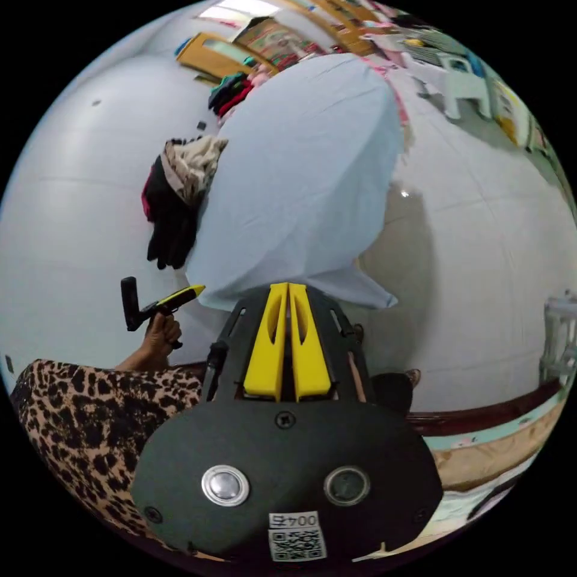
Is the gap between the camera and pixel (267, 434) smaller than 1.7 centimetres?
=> No
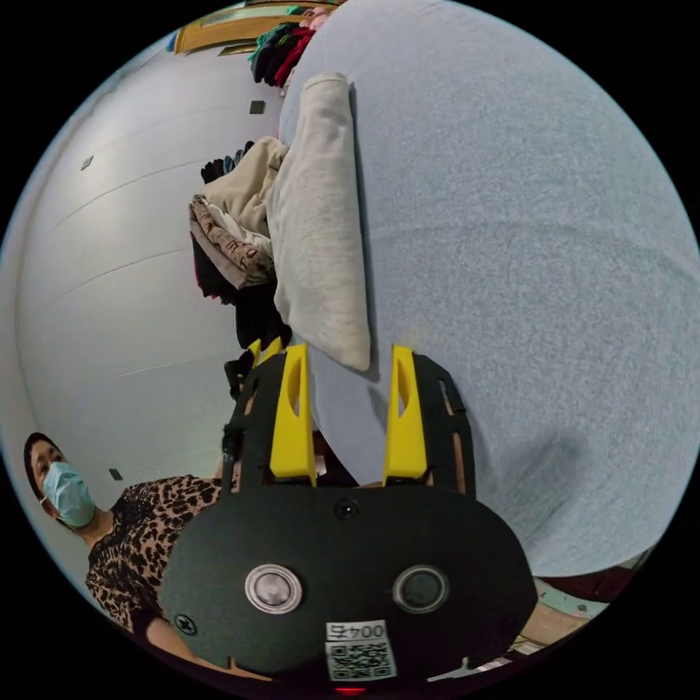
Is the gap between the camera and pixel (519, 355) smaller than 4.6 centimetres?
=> No
